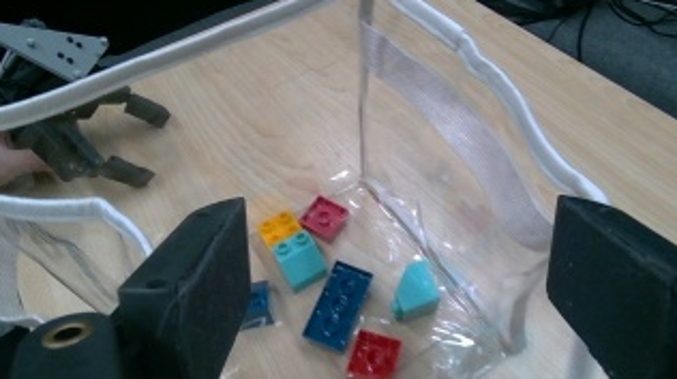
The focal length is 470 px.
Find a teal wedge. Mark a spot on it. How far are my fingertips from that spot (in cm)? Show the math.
Where the fingertips would meet: pixel (396, 228), depth: about 11.2 cm
Teal wedge: pixel (416, 290), depth: about 33.3 cm
Forward = object depth - fingertip depth = 33.3 - 11.2 = 22.1 cm
Right of the fingertips: about 3.3 cm
Down from the fingertips: about 6.0 cm
Straight-line distance = sqrt(forward^2 + right^2 + down^2) = sqrt(22.1^2 + 3.3^2 + 6.0^2) = 23.1 cm
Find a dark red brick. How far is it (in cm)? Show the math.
Position in the image: (324, 217)
Edges: (308, 207), (342, 230)
Size in the image = sqrt((342 - 308)^2 + (230 - 207)^2) = 41 px
Physical size: about 3.7 cm
Depth = focal length * physical size / size in the image = 470 * 3.7 / 41 = 42.4 cm
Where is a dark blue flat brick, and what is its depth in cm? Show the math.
Position in the image: (337, 307)
Edges: (321, 345), (358, 268)
Size in the image = sqrt((358 - 321)^2 + (345 - 268)^2) = 85 px
Physical size: about 6.4 cm
Depth = focal length * physical size / size in the image = 470 * 6.4 / 85 = 35.4 cm
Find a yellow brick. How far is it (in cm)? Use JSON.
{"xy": [277, 225], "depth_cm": 38.4}
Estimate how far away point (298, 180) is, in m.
0.441
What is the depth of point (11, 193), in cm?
43.0
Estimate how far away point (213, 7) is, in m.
1.434
